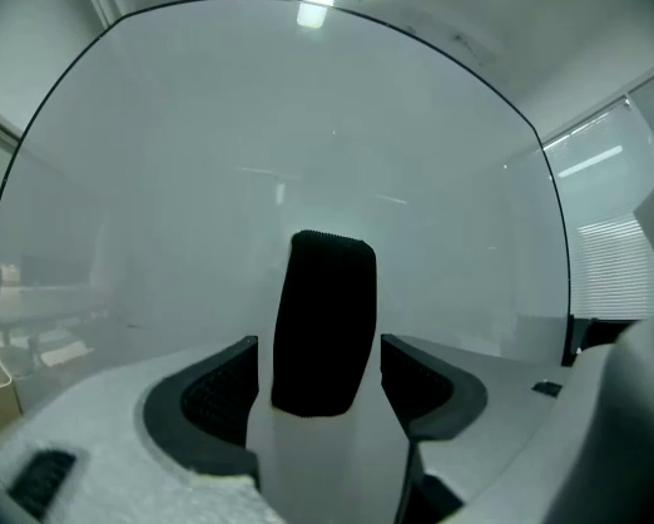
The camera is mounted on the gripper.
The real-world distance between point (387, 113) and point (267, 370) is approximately 244 millimeters.
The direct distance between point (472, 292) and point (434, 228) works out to 81 millimeters.
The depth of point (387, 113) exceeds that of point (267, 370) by 39 millimeters.
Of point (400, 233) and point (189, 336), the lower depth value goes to point (189, 336).
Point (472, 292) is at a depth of 164 millimeters.
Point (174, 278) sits 101 millimeters from the camera.
